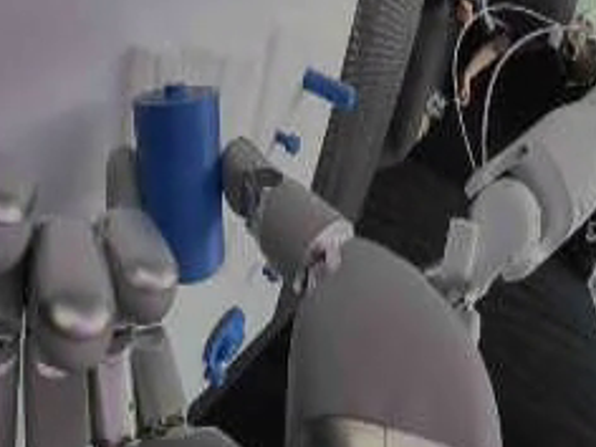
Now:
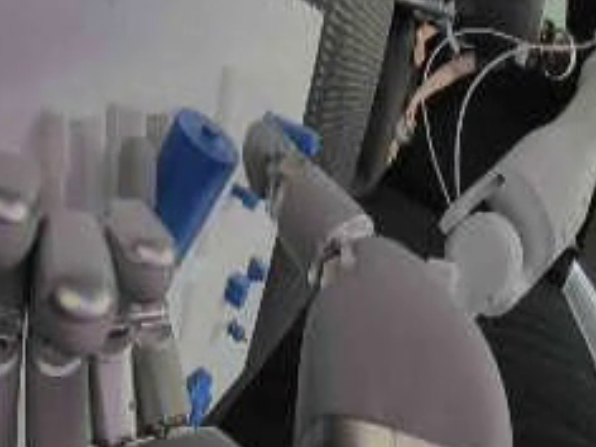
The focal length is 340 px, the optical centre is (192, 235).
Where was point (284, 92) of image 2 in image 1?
[323, 50]
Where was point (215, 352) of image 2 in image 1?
[251, 290]
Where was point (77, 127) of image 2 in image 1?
[158, 62]
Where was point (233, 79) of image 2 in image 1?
[278, 34]
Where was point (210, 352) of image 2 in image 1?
[246, 290]
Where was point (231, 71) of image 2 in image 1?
[276, 27]
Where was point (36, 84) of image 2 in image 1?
[119, 23]
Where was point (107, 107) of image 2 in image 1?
[174, 48]
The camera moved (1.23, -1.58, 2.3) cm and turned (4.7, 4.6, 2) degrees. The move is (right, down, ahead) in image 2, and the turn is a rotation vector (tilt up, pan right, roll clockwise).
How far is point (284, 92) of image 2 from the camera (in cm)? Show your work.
Match in image 1: (323, 50)
Lens distortion: too large to triangulate
Depth by eye ≈ 26.4 cm
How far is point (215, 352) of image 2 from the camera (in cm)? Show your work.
Match in image 1: (251, 290)
Lens distortion: too large to triangulate
Depth by eye ≈ 34.4 cm
